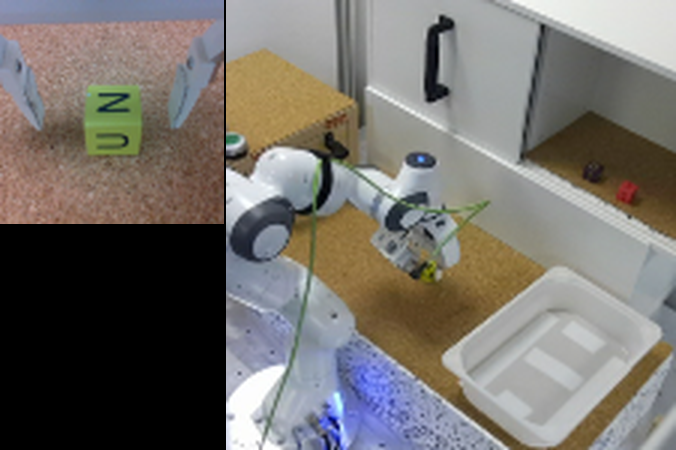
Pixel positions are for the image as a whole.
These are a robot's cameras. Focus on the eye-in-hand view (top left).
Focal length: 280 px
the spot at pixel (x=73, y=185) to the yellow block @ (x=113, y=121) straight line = 5.1cm
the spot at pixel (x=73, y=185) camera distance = 17.9cm
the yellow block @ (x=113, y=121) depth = 16.4cm
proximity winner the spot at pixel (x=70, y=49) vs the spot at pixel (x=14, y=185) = The spot at pixel (x=14, y=185)
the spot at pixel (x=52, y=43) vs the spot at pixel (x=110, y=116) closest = The spot at pixel (x=110, y=116)
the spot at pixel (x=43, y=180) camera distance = 18.2cm
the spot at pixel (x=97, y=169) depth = 18.7cm
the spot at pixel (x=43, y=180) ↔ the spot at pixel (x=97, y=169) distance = 3.5cm
